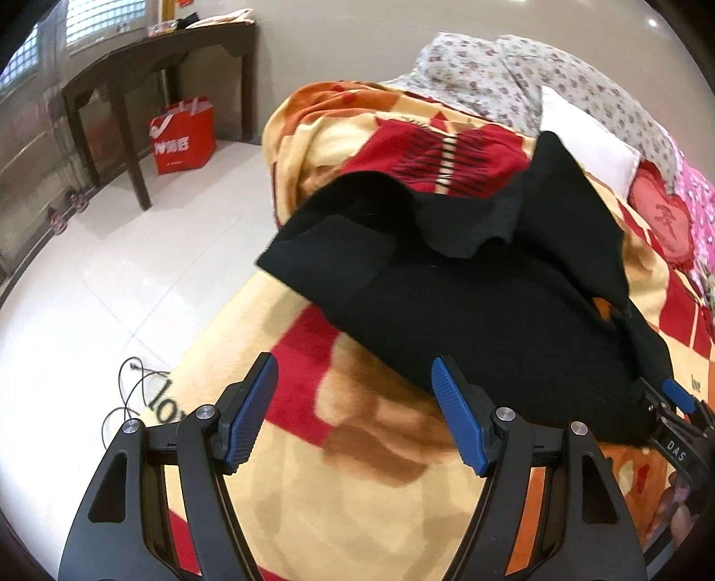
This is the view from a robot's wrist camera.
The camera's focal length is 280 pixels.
(1) Tell me how far it is between the point at (333, 103) and the point at (195, 474).
Options: 47.5 centimeters | 138.3 centimeters | 81.0 centimeters | 27.8 centimeters
Solution: 47.5 centimeters
(2) Which is further into the scene, the point at (440, 379) or the point at (522, 164)?
Options: the point at (440, 379) | the point at (522, 164)
Solution: the point at (522, 164)
(3) Measure the point at (440, 379) to the point at (454, 262), straight line.
Options: 2.6 centimeters | 5.4 centimeters | 11.1 centimeters | 1.3 centimeters
Solution: 11.1 centimeters
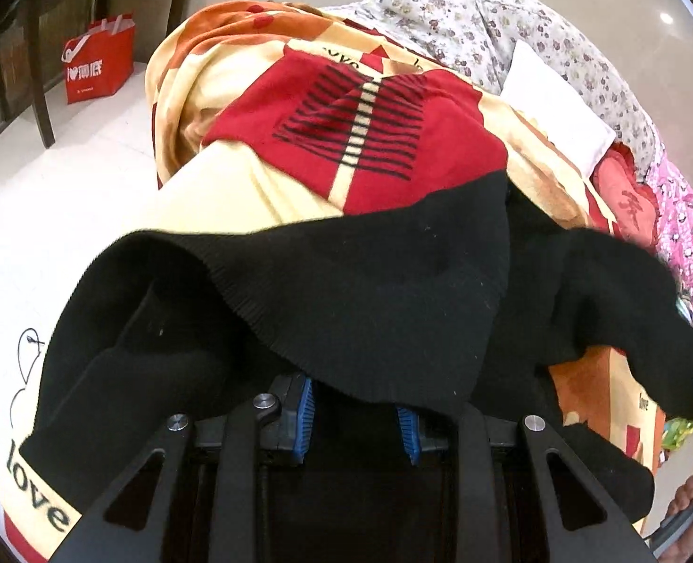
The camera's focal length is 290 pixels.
(4) Tell me how far it is between the point at (178, 422) and the point at (217, 350).
Options: 7.0 centimeters | 4.8 centimeters
Solution: 4.8 centimeters
(5) Which is further into the scene, the point at (152, 201) or the point at (312, 363)?
Options: the point at (152, 201) | the point at (312, 363)
Solution: the point at (152, 201)
(6) Measure the point at (152, 201) to the point at (234, 53), straight line.
Options: 22.2 centimeters | 39.6 centimeters | 70.5 centimeters
Solution: 22.2 centimeters
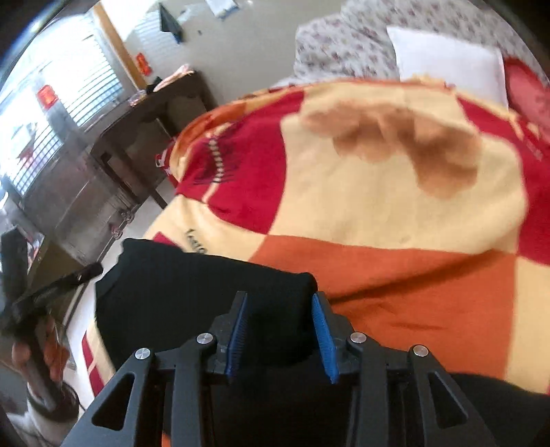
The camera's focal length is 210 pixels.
(7) Tell me how far it is between the point at (438, 304) and the point at (347, 136).
Options: 97.4 centimeters | 15.8 centimeters | 29.0 centimeters | 53.1 centimeters
Solution: 15.8 centimeters
(8) Which is further into the scene, the point at (418, 247) or the point at (235, 202)?
Options: the point at (418, 247) | the point at (235, 202)
Solution: the point at (235, 202)
(9) Measure the point at (101, 199) to the point at (282, 178), straight line.
Options: 441.5 centimeters | 212.9 centimeters
Solution: 212.9 centimeters
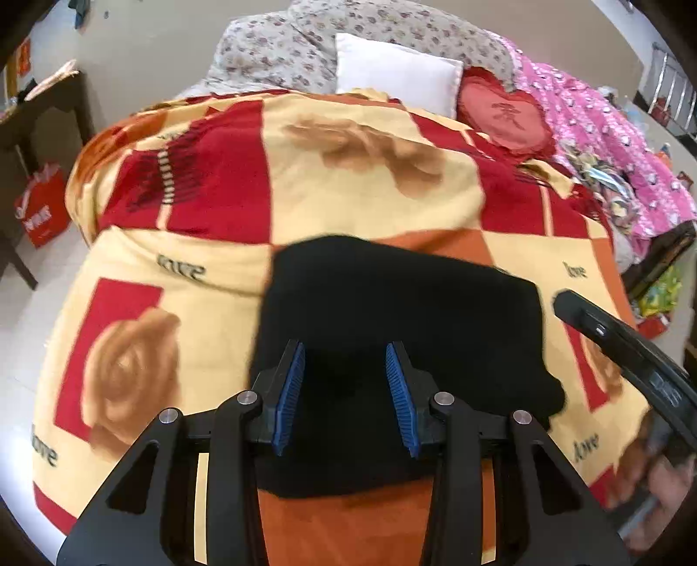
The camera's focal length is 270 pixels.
(10) Tell me how far it is between the point at (495, 365) and the point at (441, 376).
Options: 4.1 centimeters | 6.0 centimeters
Solution: 4.1 centimeters
(11) Which is further into the scene, the point at (495, 365) or the point at (242, 217)?
Options: the point at (495, 365) | the point at (242, 217)
Solution: the point at (242, 217)
(12) Measure the point at (142, 311) to the point at (211, 187), straight line.
Options: 10.1 centimeters | 15.0 centimeters | 6.8 centimeters | 22.2 centimeters
Solution: 15.0 centimeters
